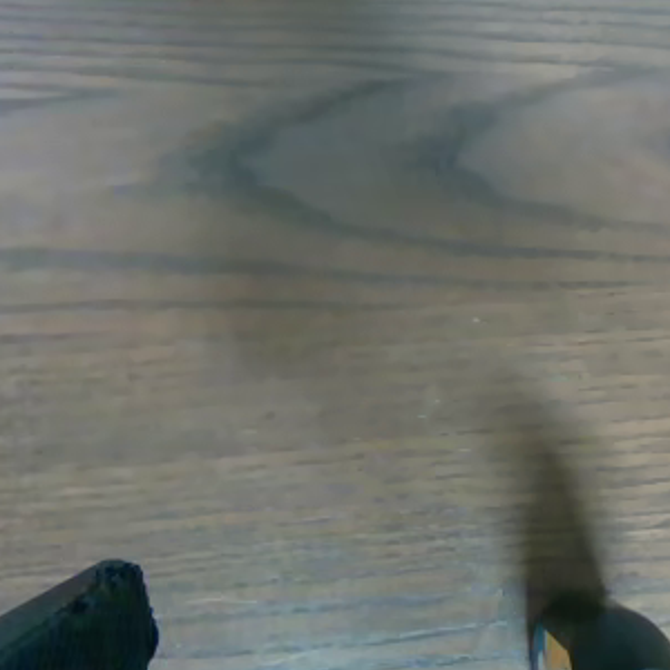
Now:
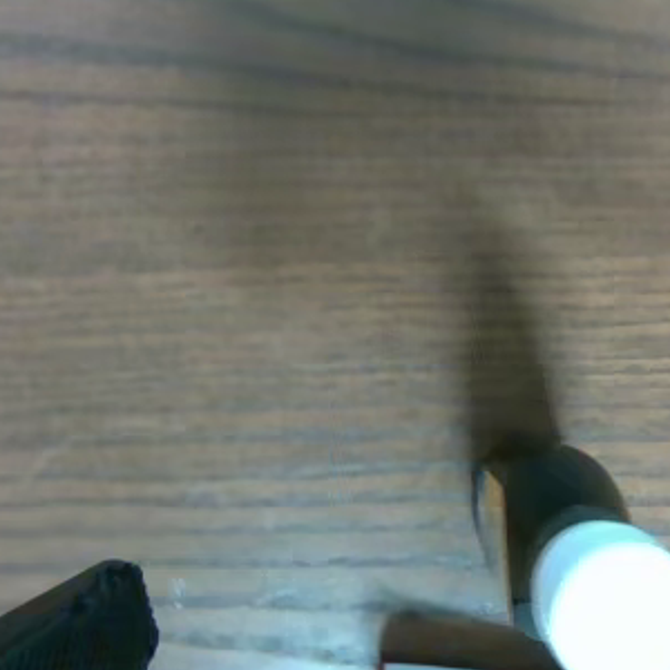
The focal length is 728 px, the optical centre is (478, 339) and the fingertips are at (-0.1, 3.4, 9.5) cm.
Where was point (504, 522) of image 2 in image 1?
out of view
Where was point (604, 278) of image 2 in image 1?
[634, 440]
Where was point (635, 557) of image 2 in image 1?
out of view
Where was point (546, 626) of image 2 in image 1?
out of view
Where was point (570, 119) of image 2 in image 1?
[594, 299]
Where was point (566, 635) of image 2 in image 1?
out of view
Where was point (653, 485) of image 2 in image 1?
out of view
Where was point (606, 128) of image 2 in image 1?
[626, 305]
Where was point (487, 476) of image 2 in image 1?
[547, 637]
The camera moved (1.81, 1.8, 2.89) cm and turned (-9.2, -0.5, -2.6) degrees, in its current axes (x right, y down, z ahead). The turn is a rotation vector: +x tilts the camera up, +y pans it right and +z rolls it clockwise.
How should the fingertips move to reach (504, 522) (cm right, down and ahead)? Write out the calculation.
In image 1: out of view, so can't triangulate
Depth by eye ≈ 18.9 cm
Right of the camera = (x - centre x) · depth / focal length = (504 - 478) · 18.9 / 728 = 0.7 cm
Down from the camera = (y - centre y) · depth / focal length = (522 - 339) · 18.9 / 728 = 4.8 cm
Offset = (right, down, depth) - fingertips = (0.7, 4.8, 18.9) - (-0.1, 3.4, 9.5) = (0.8, 1.4, 9.4) cm
Between the fingers? no
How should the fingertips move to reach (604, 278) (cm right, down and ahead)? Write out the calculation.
In image 1: (634, 440)
Lens distortion: small
Without the rotation = (634, 440) rotated by (9.2, 0.5, 2.6) degrees = (637, 330)
Shift in y = 330 - 278 = 52 px
Pixels from centre = 330 - 339 = -9 px
Depth = (focal length · move down - pixels from centre · move ahead) / shift = (728 · 1.8 - (-9) · 2.89) / 52 = (1310.4 - (-26.01)) / 52 = 1336.41 / 52 = 25.7 cm
Right of the camera = (x - centre x) · depth / focal length = (604 - 478) · 25.7 / 728 = 4.4 cm
Down from the camera = (y - centre y) · depth / focal length = (278 - 339) · 25.7 / 728 = -2.2 cm
Offset = (right, down, depth) - fingertips = (4.4, -2.2, 25.7) - (-0.1, 3.4, 9.5) = (4.5, -5.6, 16.2) cm
Between the fingers? no
